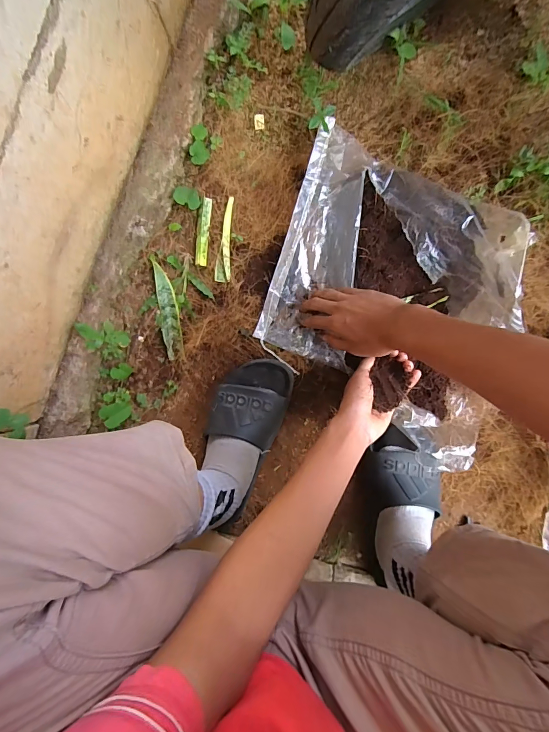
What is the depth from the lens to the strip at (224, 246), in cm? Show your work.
Edge pixels: (228, 198), (224, 283)
Actual size across the line of sight ≈ 13.8 cm
Apparent size = sqrt((228 - 224)^2 + (283 - 198)^2) = 85 px
Focal length ≈ 350 px
Distance from the camera = focal length * actual size / apparent size = 350 * 13.8 / 85 = 56.8 cm
